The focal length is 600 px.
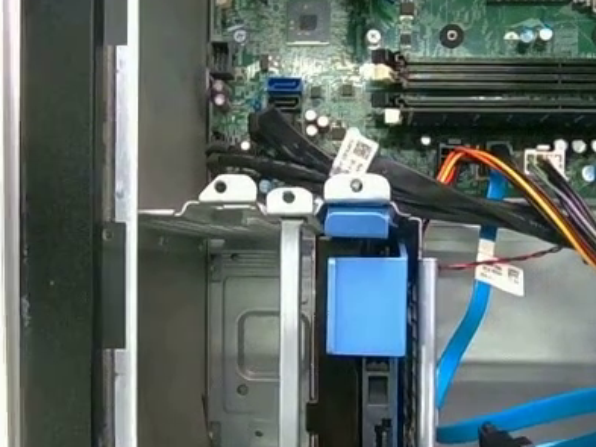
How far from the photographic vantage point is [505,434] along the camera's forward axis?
16.5 cm

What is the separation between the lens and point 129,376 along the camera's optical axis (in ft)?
0.505

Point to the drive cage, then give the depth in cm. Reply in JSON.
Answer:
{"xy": [229, 358], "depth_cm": 31.6}

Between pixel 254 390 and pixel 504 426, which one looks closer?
pixel 504 426

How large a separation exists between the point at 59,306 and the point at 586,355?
0.259 metres

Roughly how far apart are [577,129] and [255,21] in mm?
167

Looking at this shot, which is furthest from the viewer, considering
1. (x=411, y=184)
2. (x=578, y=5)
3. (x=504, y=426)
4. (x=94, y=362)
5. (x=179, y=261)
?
(x=578, y=5)

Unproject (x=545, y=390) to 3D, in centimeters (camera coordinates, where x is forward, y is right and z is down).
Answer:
(29.8, 12.9, 8.7)

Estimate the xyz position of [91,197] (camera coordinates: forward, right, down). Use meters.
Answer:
(0.150, -0.049, -0.006)

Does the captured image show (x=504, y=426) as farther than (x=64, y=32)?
Yes

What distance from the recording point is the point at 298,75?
307 millimetres

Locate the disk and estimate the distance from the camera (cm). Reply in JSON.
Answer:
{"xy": [364, 306], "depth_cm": 15.7}

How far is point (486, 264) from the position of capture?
24.0cm

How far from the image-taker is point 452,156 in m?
0.264

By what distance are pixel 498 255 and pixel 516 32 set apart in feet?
0.386

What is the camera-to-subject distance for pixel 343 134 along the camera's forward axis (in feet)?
0.989

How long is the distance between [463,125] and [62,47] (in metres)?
0.190

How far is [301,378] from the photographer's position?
0.535 feet

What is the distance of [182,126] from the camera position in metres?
0.253
